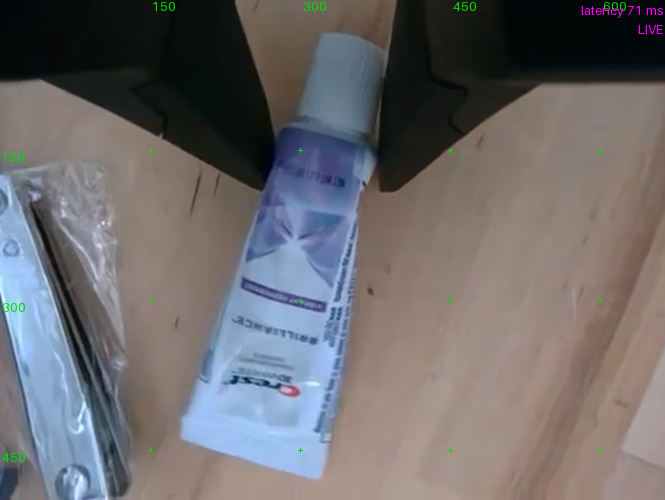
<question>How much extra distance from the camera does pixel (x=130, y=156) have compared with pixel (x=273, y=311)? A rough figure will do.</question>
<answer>2 cm</answer>
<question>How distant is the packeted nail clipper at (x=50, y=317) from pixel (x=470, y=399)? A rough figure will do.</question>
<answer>10 cm</answer>
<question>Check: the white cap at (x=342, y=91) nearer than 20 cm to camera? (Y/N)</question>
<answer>Y</answer>
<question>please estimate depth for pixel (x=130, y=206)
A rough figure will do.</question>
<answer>12 cm</answer>
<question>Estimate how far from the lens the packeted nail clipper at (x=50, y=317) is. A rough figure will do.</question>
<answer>11 cm</answer>
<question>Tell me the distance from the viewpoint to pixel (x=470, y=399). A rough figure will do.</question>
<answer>11 cm</answer>
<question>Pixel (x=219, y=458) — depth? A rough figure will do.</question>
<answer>12 cm</answer>
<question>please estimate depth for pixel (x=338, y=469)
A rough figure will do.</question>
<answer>11 cm</answer>
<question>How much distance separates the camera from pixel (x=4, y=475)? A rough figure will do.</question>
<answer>12 cm</answer>
